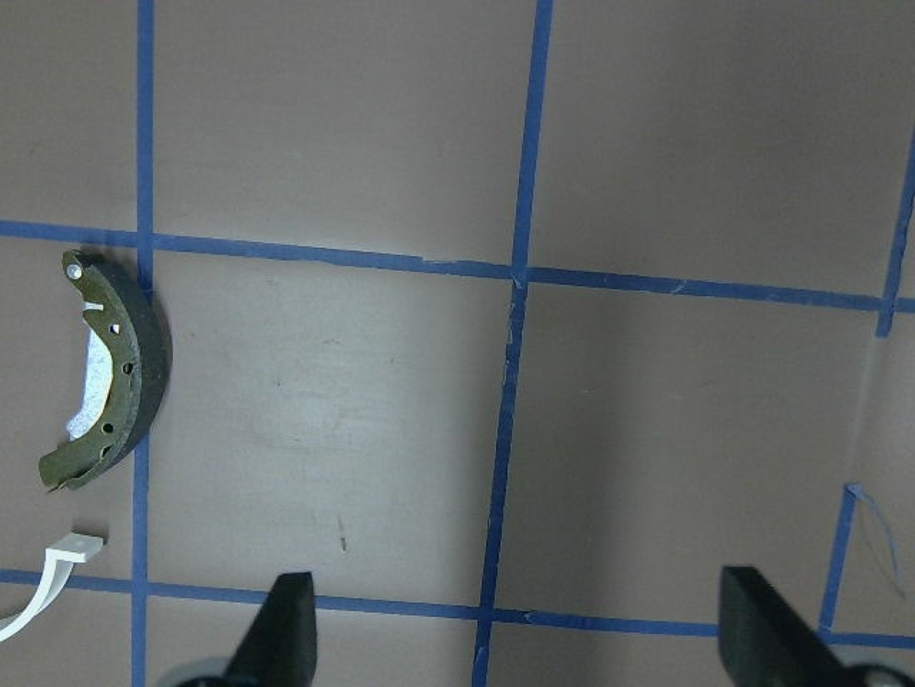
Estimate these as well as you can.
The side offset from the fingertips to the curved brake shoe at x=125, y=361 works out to 22.4 cm to the left.
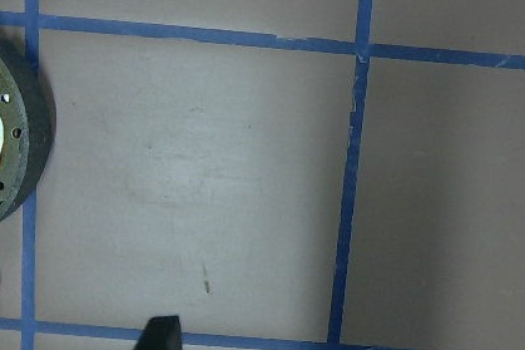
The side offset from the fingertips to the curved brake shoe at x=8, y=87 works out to 22.1 cm to the left.
